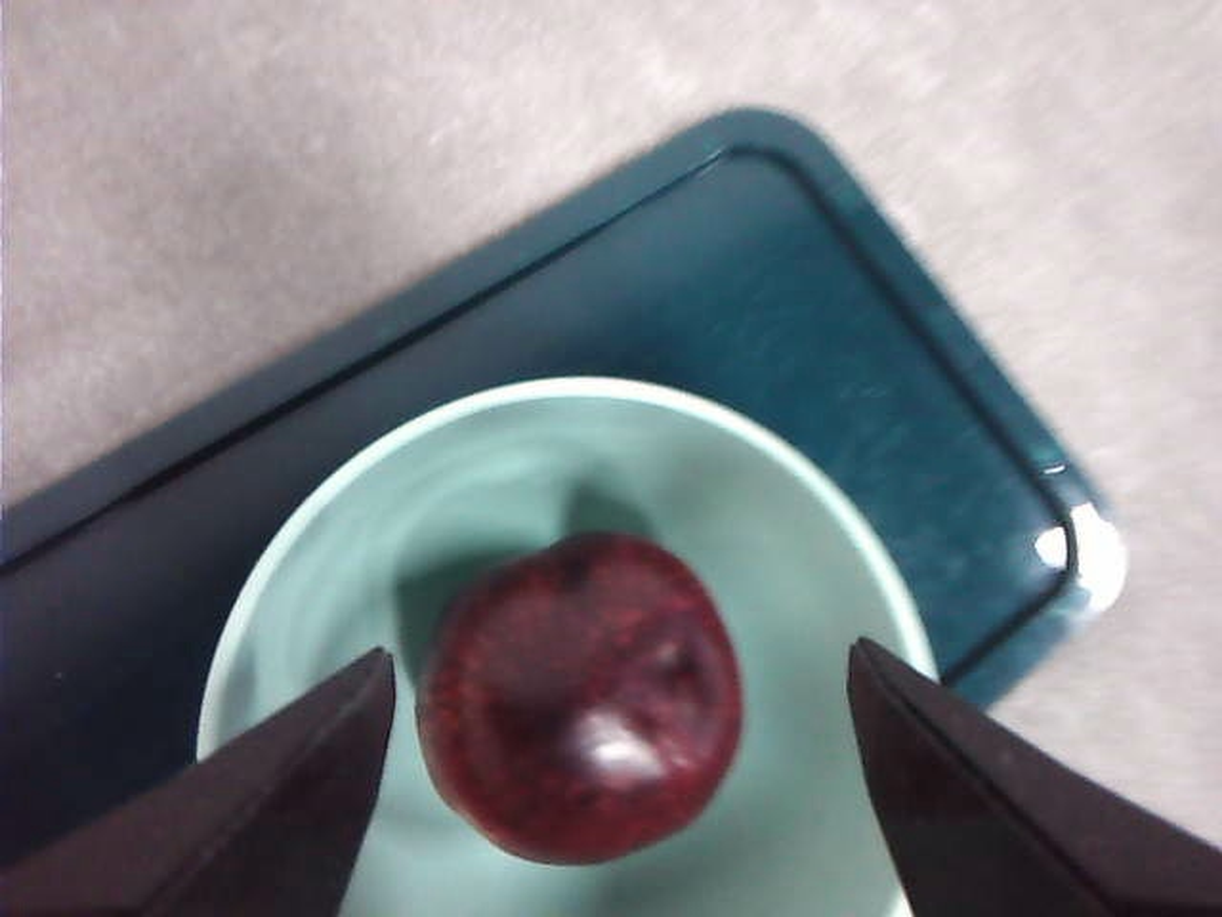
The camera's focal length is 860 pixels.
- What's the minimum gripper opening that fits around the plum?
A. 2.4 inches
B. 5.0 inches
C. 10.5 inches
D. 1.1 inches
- A.
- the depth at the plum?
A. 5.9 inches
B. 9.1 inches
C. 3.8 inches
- A.
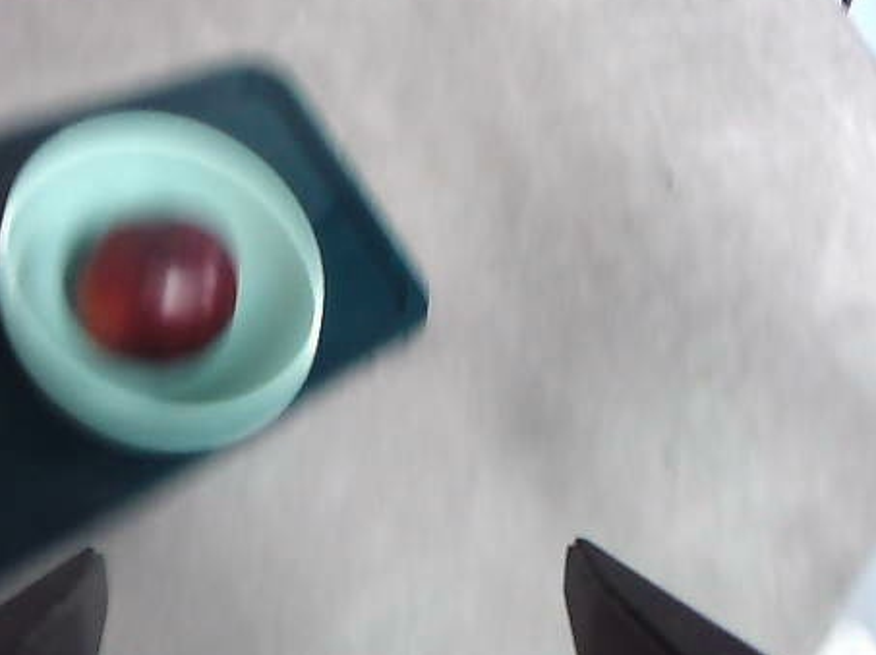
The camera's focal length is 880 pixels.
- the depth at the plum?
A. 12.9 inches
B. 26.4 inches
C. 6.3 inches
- A.
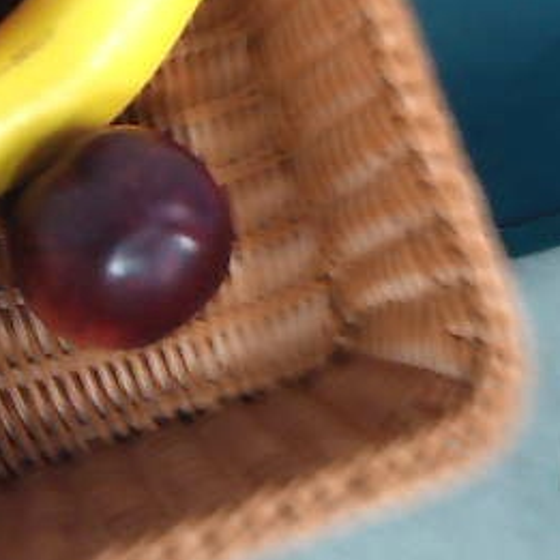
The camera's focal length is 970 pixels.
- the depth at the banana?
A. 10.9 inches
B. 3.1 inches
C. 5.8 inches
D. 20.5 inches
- A.
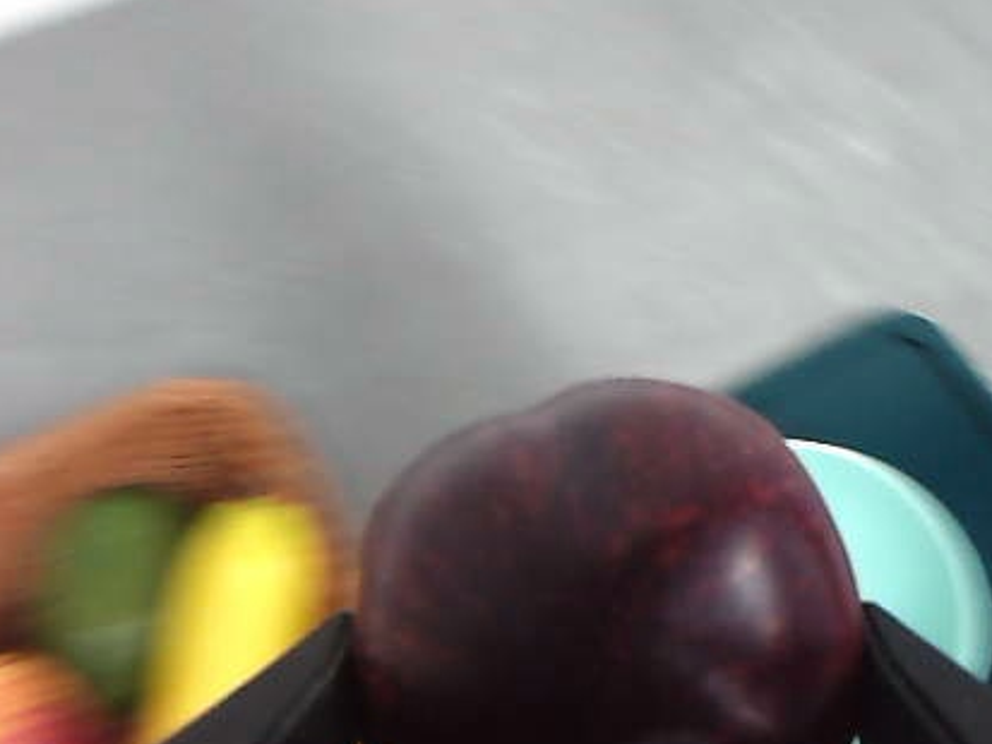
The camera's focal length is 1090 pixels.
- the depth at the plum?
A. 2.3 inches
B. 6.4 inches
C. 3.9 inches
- C.
